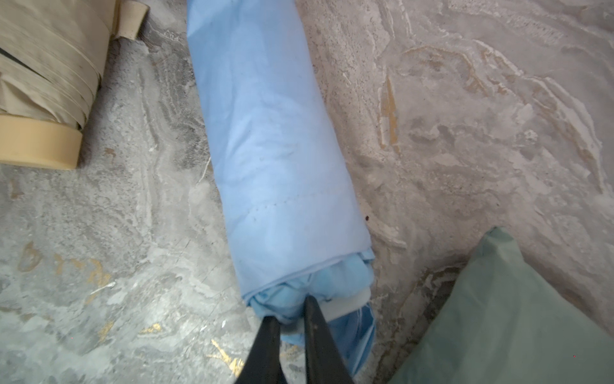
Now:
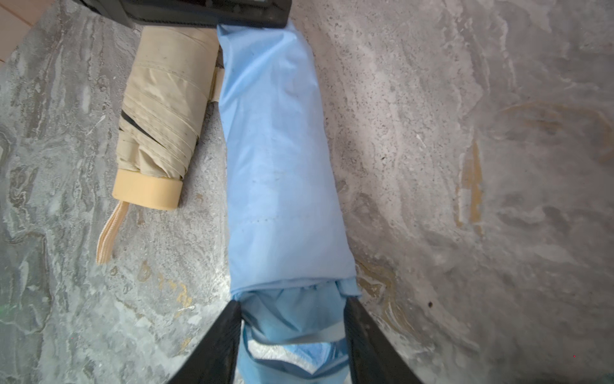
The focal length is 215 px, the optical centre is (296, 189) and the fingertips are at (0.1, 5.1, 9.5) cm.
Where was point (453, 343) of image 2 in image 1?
[387, 246]
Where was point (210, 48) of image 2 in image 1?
out of view
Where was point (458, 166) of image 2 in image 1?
[377, 98]
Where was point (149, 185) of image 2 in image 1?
[27, 128]
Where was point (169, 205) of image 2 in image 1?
[64, 160]
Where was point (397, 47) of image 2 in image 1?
out of view
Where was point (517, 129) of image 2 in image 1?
[415, 67]
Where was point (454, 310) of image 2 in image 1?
[386, 219]
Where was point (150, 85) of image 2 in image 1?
out of view
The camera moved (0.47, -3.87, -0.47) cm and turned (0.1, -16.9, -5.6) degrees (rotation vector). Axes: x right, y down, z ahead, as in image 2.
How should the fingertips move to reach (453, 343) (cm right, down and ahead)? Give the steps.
In image 1: (387, 246)
Lens distortion: small, but non-square pixels can throw off triangulation
Depth by eye ≈ 12.0 cm
Right of the camera ≈ 8.8 cm
Down from the camera ≈ 8.0 cm
From the fingertips = (right, down, depth) - fingertips = (8.8, 8.0, 12.0) - (0.1, 5.1, 9.5) = (8.7, 2.9, 2.5) cm
Between the fingers? no
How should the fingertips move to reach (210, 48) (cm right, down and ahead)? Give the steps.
In image 1: out of view, so can't triangulate
Depth by eye ≈ 17.6 cm
Right of the camera ≈ -7.0 cm
Down from the camera ≈ -10.8 cm
From the fingertips = (right, down, depth) - fingertips = (-7.0, -10.8, 17.6) - (0.1, 5.1, 9.5) = (-7.1, -15.9, 8.1) cm
Between the fingers? no
